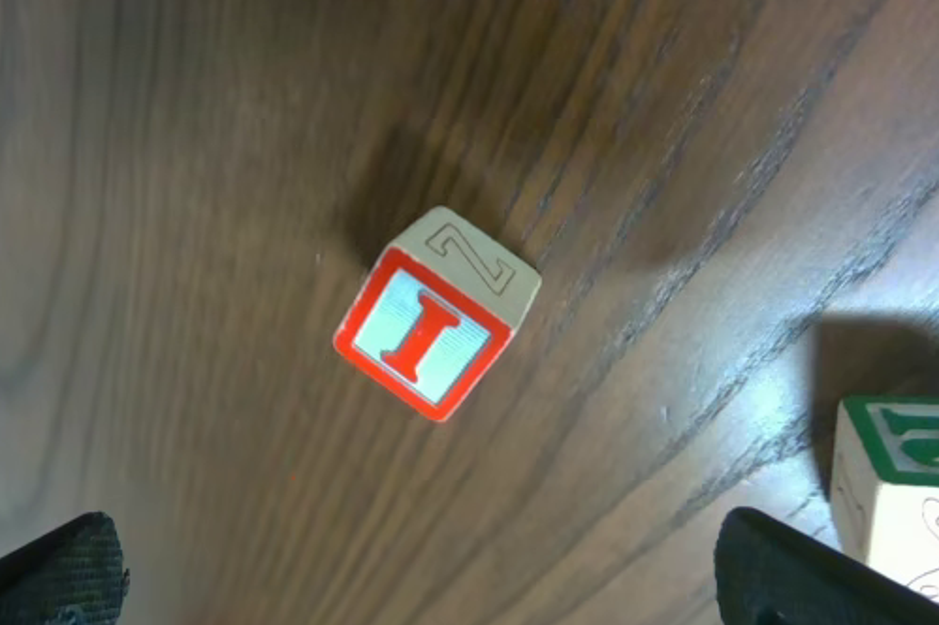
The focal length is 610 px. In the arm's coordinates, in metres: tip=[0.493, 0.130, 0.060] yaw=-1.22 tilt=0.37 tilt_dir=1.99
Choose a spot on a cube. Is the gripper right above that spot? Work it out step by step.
Cube: at (924, 480)
Going straight down, the gripper lands at: (511, 363)
Error right in the picture ≈ 0.076 m
Error up in the picture ≈ 0.007 m, after correcting for the viewing angle (in raw pixels, the point is below the landing spot)
Picture right, in the arm's axes = (cos(yaw), sin(yaw)) = (cos(-1.22), sin(-1.22)) = (0.344, -0.939)
Picture up, in the arm's axes = (-sin(yaw), cos(yaw)) = (0.939, 0.344)
Move = error right * picture right + error up * picture up = 0.076 * (0.344, -0.939) + 0.007 * (0.939, 0.344) = (0.033, -0.069) m
Target = tip + move = (0.493, 0.130) + (0.033, -0.069) = (0.526, 0.061) m
Distance to move = sqrt(0.033^2 + (-0.069)^2) = 0.076 m
Lined up (within 0.02 m)? 0.076 >= 0.02, so no
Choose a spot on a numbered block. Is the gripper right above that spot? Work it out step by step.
Numbered block: at (439, 309)
Going straight down, the gripper lands at: (511, 363)
Error right in the picture ≈ -0.008 m
Error up in the picture ≈ 0.027 m
Picture right, in the arm's axes = (cos(yaw), sin(yaw)) = (cos(-1.22), sin(-1.22)) = (0.344, -0.939)
Picture up, in the arm's axes = (-sin(yaw), cos(yaw)) = (0.939, 0.344)
Move = error right * picture right + error up * picture up = -0.008 * (0.344, -0.939) + 0.027 * (0.939, 0.344) = (0.023, 0.017) m
Target = tip + move = (0.493, 0.130) + (0.023, 0.017) = (0.516, 0.147) m
Distance to move = sqrt(0.023^2 + 0.017^2) = 0.029 m
Lined up (within 0.02 m)? 0.029 >= 0.02, so no
